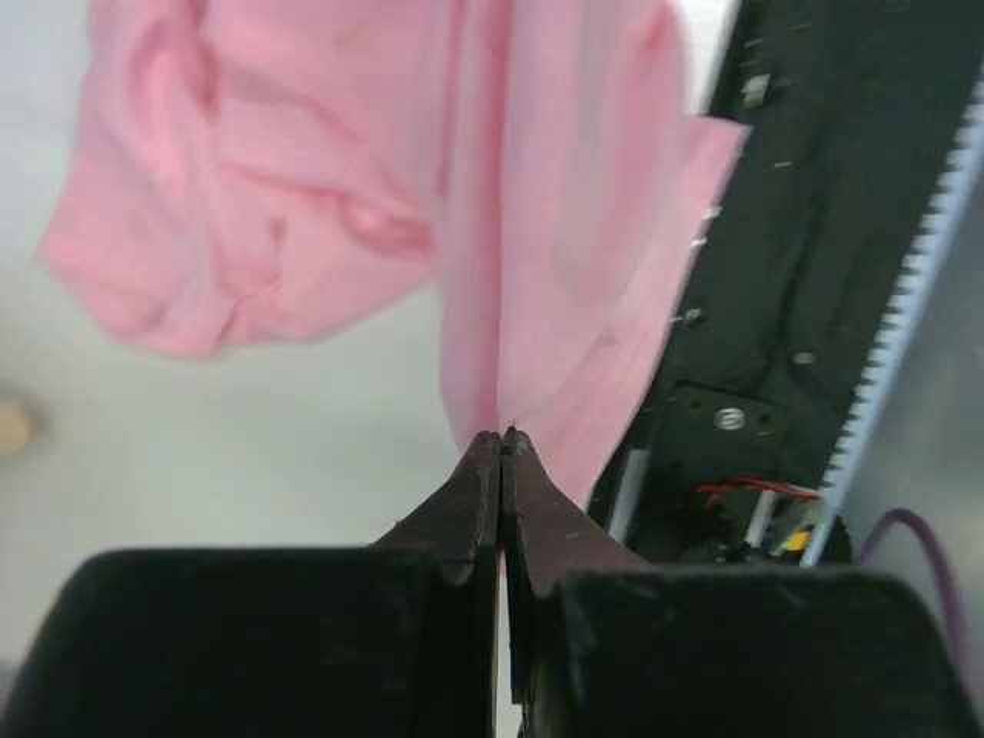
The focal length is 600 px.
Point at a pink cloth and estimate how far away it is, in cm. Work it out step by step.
Location: (288, 162)
Opposite edges: (93, 64), (685, 275)
Apparent span = √((685 − 93)² + (275 − 64)²) = 628 px
Physical span ≈ 36.1 cm
Distance = focal length × physical span / apparent span = 600 × 36.1 / 628 = 34.5 cm
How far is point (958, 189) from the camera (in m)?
0.307
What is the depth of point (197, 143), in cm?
34.9
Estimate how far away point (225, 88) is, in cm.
33.2
